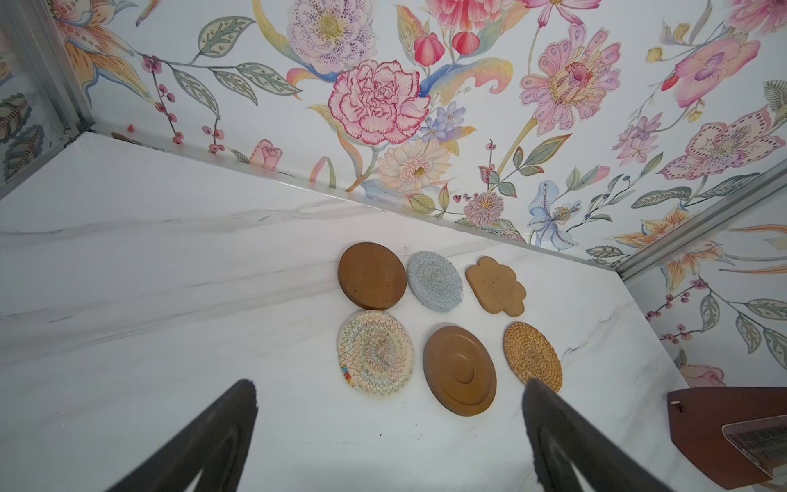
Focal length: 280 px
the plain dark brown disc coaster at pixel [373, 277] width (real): 106 millimetres
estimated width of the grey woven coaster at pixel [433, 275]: 104 millimetres
